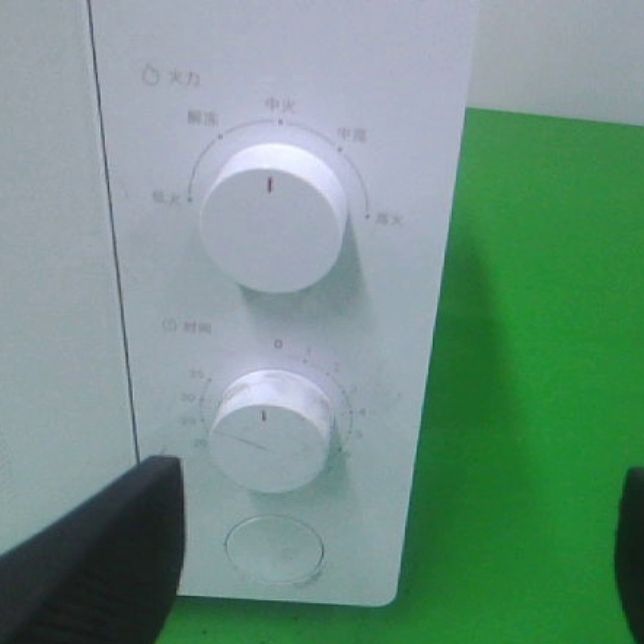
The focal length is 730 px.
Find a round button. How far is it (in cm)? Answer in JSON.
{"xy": [274, 551], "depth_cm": 26.9}
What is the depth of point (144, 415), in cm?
23.8
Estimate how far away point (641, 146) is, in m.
0.89
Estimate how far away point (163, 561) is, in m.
0.11
